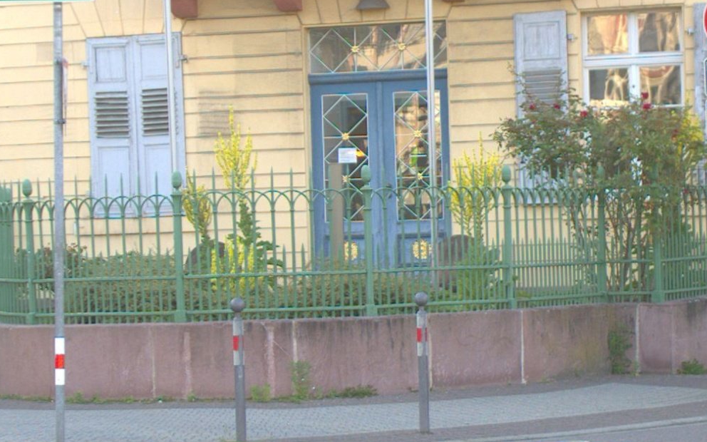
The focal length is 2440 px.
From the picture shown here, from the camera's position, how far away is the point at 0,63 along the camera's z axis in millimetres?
28293

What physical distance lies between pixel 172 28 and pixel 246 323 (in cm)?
826

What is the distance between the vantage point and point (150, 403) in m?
19.6

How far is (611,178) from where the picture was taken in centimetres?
2249

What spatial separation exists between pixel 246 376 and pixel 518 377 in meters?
2.39

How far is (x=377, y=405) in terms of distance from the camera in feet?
62.1

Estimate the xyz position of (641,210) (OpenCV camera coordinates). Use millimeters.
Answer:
(2654, -95, 22648)

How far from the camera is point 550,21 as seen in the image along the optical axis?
86.2 ft

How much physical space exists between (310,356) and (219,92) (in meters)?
7.97

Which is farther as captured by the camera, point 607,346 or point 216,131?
point 216,131

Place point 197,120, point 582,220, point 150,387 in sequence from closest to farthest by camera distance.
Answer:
1. point 150,387
2. point 197,120
3. point 582,220

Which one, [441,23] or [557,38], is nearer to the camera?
[557,38]

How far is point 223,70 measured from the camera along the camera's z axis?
27.3 metres

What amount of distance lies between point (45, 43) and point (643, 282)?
326 inches

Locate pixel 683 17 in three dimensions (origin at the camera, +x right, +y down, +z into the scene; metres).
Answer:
(4.21, -2.58, 31.40)

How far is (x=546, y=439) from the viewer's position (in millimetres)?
16824

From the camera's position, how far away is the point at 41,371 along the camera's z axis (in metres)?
20.8

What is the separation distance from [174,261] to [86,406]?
3.63m

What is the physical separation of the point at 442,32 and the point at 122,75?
3.82m

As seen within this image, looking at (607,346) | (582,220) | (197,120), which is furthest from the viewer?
(582,220)

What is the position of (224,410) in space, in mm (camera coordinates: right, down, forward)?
(-994, 1454, 18775)

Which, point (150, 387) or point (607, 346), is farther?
point (607, 346)

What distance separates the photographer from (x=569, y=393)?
19.9m
